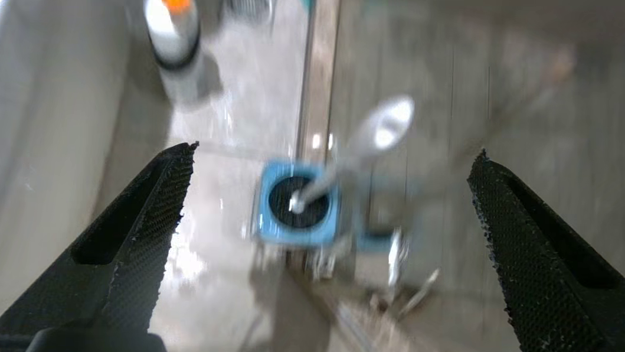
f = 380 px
**If I'm looking through this camera, how far away is point <31, 88> (millimetres)?**
290

**Tell me how far it is between the point @ <299, 211> and point <215, 198>. (in millimetres)**
203

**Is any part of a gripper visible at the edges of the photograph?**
Yes, dark gripper fingers are visible at the left and right edges.

**What distance is there between point <189, 244> and point <540, 155> (millimetres)?**
699

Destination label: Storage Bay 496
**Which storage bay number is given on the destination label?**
Storage Bay 496

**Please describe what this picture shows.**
A blurry view between two dark, textured gripper fingers shows a light tiled surface with a blue-rimmed square object, a pale spoon-shaped item above it, and a white container with an orange top.

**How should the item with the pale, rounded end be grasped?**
Gently, by its slender shaft

